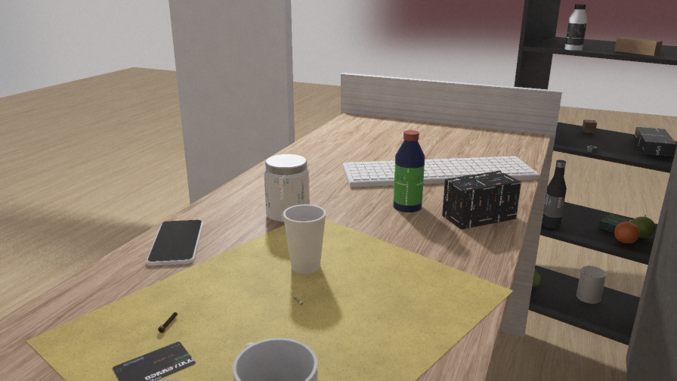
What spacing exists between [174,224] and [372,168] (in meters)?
0.47

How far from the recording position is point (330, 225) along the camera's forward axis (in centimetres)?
105.7

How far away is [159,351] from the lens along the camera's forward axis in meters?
0.72

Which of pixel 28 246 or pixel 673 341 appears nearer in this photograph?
pixel 673 341

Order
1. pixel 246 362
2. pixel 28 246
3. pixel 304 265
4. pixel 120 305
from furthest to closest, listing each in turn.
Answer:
pixel 28 246
pixel 304 265
pixel 120 305
pixel 246 362

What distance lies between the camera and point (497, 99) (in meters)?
1.63

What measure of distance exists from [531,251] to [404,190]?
82.8cm

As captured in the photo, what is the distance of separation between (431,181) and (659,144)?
0.89 metres

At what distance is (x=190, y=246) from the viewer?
3.164ft

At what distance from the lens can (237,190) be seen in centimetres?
121.7

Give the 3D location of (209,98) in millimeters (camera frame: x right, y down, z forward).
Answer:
(-513, -366, 2248)

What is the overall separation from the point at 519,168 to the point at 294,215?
63.8 centimetres

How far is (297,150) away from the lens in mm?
1478

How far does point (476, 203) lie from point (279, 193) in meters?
0.36

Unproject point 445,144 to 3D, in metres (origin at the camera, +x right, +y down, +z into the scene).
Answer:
(0.290, -0.126, 1.531)

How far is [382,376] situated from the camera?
67.5 centimetres

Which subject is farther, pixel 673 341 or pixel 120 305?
pixel 673 341

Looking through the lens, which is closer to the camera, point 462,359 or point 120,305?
point 462,359

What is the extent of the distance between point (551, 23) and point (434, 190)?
1032mm

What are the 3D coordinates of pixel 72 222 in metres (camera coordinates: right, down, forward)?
(-1.259, 0.152, 2.668)

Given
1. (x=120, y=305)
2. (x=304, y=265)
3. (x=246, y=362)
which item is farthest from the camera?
(x=304, y=265)

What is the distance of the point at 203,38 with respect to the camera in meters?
2.16

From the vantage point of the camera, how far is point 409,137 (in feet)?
3.52
